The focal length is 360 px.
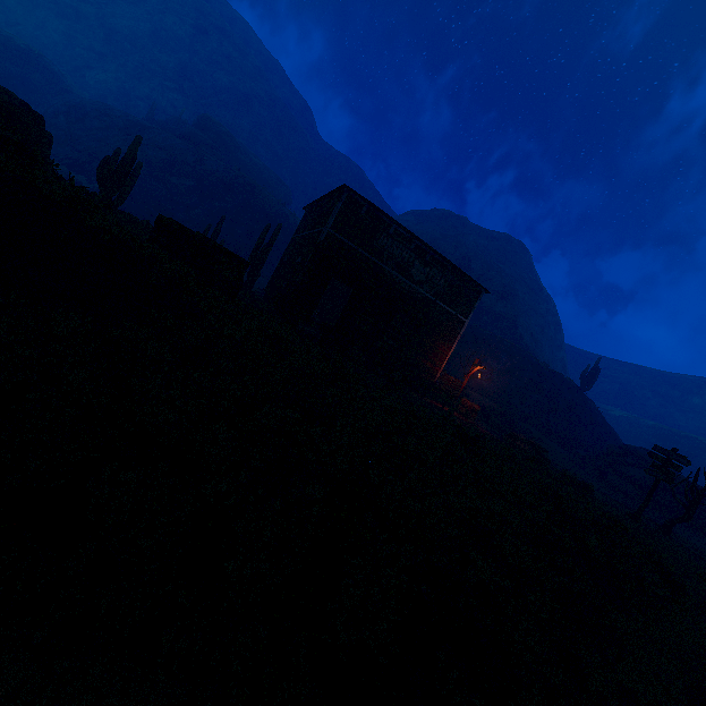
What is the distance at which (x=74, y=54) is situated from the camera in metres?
64.6

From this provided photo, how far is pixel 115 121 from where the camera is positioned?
44764 millimetres

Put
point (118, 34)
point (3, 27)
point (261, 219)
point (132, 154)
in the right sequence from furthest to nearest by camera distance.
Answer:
point (118, 34)
point (3, 27)
point (261, 219)
point (132, 154)

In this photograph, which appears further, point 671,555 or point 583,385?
point 583,385

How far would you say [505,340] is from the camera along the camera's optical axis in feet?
128

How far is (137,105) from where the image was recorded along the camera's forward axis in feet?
214

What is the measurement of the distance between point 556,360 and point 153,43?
101m

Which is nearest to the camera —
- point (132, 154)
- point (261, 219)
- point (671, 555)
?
point (671, 555)

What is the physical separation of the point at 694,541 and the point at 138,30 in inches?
4452

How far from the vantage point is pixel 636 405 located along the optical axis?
3130 inches

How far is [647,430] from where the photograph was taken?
59.5m

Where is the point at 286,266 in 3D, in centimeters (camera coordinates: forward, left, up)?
(2164, 400, 523)

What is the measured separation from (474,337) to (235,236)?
29.2 meters

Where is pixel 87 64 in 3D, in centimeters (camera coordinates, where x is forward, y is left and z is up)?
(6545, 4835, 5291)

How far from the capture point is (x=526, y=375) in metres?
35.3

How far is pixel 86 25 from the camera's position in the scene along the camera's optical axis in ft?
222

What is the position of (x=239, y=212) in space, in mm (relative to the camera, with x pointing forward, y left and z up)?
(43190, 13565, 16962)

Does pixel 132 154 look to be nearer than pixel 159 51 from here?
Yes

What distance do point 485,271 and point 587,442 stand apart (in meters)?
28.1

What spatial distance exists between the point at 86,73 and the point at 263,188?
4769cm

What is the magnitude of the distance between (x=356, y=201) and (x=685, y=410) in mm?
90997

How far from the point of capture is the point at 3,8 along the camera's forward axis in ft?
197

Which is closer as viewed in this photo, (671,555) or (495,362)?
(671,555)
